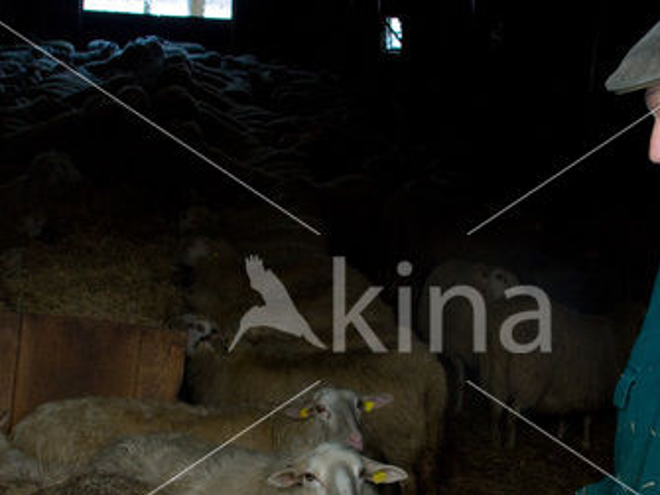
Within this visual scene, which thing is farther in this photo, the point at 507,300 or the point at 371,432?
the point at 507,300

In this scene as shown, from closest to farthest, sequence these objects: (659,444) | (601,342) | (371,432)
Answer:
(659,444)
(371,432)
(601,342)

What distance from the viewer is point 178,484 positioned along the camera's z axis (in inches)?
183

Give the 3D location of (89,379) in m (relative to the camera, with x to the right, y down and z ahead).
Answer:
(-1.23, 0.68, 5.57)

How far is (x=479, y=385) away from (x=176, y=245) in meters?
2.82

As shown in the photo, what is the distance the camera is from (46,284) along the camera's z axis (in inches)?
288

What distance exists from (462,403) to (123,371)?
12.0 feet

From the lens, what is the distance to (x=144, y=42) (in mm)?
31495

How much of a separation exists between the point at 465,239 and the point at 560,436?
3.14m

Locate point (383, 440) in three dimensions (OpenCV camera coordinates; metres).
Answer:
(0.31, 1.14, 6.28)

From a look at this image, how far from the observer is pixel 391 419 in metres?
6.25

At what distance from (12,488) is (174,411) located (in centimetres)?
114

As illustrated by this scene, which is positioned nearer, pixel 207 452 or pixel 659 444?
pixel 659 444

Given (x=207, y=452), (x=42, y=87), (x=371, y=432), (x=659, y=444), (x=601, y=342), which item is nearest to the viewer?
(x=659, y=444)

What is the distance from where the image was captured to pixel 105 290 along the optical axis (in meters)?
7.27

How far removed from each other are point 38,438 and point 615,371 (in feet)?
15.4

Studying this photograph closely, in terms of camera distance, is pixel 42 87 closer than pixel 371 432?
No

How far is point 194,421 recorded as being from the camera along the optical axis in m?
5.31

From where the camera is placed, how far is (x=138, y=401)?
5.40 meters

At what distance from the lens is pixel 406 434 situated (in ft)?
20.7

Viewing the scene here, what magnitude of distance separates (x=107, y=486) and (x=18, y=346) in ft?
4.98

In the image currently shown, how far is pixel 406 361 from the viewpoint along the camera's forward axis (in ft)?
20.8

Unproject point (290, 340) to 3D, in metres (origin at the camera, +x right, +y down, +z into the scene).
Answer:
(-0.25, 0.59, 6.85)
